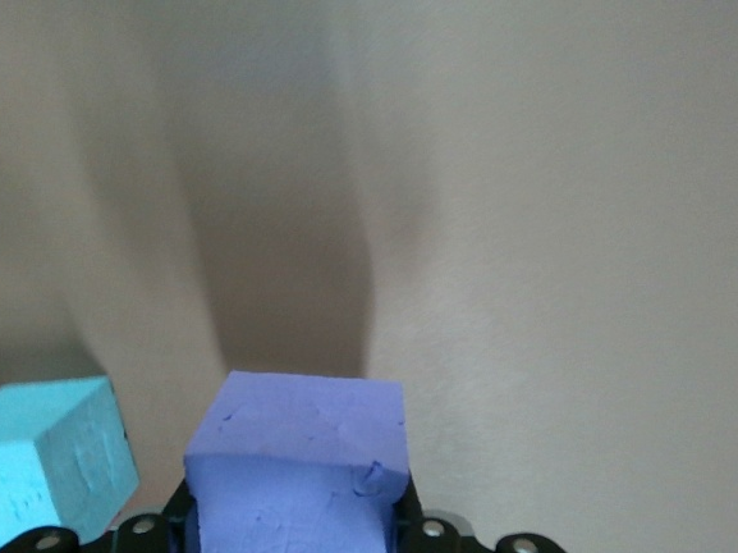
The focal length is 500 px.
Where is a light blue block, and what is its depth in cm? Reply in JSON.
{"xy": [37, 455], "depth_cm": 19.1}
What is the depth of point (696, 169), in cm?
19.7
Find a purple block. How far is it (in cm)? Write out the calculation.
Position in the image: (296, 460)
Edge pixels: (192, 492), (403, 492)
Span in the image = 403 - 192 = 211 px
Actual span ≈ 5.6 cm
Depth = focal length · actual span / span in the image = 500 · 5.6 / 211 = 13.3 cm
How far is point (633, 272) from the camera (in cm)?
21.0
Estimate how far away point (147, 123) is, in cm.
20.9
